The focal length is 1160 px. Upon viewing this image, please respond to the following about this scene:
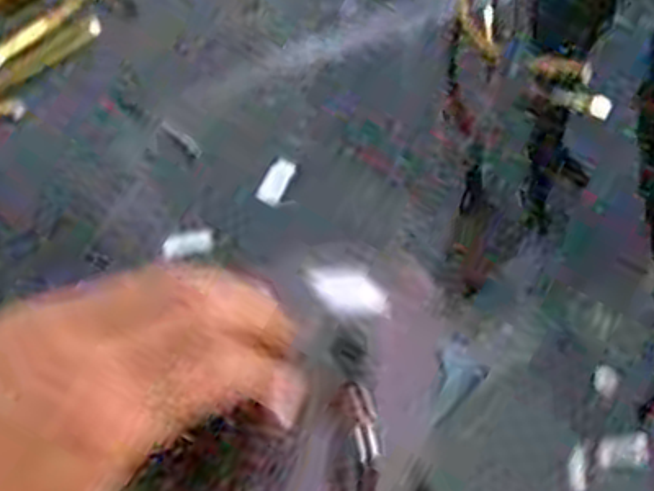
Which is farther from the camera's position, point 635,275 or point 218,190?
point 218,190

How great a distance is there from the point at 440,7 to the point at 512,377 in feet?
0.711

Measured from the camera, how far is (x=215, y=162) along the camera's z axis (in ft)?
2.133

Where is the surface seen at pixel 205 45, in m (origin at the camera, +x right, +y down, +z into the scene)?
(-0.068, -0.115, 0.680)

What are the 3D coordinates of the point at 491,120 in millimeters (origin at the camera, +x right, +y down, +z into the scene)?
(89, -67, 624)

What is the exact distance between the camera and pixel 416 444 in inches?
23.32

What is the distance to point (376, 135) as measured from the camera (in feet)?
2.095

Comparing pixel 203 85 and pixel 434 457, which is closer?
pixel 434 457

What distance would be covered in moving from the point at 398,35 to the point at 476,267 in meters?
0.145

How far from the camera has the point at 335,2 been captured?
2.239 ft

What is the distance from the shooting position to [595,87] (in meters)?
0.607

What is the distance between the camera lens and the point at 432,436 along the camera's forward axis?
59.1 cm

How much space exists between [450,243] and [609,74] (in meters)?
0.124

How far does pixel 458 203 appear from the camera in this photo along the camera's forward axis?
621 mm

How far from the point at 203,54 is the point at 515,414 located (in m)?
0.270

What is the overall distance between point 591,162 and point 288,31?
196 mm

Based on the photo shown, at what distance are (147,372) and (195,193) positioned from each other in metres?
0.221

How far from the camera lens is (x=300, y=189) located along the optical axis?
63.5cm

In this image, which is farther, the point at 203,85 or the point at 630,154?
the point at 203,85

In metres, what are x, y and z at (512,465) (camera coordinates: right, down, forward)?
(0.091, 0.108, 0.576)

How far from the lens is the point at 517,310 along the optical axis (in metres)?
0.601
